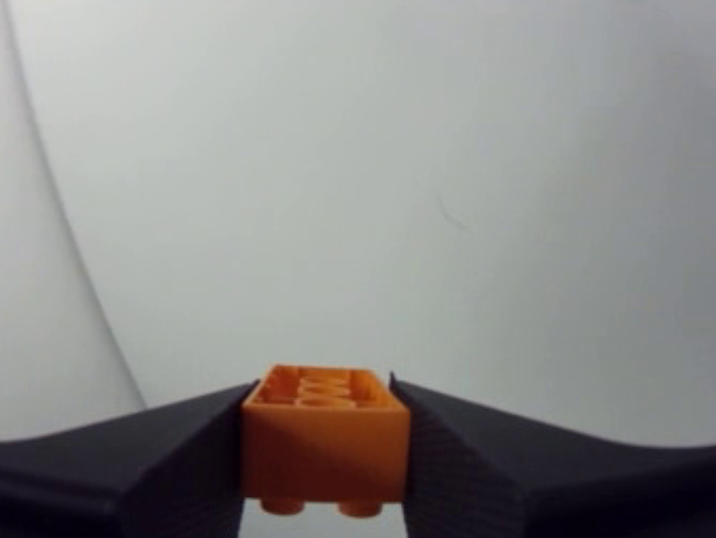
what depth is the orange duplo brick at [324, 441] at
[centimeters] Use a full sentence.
The distance between the lens and the orange duplo brick at [324, 441] is 8.4 cm.
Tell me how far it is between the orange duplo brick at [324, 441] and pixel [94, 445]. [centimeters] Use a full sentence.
Between the orange duplo brick at [324, 441] and pixel [94, 445], the distance is 4.3 cm.
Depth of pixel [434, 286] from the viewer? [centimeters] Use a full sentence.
The camera sees pixel [434, 286] at a depth of 25.4 cm.
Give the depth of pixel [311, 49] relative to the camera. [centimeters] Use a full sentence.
The distance from the camera to pixel [311, 49] is 24.4 cm.
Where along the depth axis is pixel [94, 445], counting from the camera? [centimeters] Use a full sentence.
In this image, the depth of pixel [94, 445] is roughly 5.2 cm.
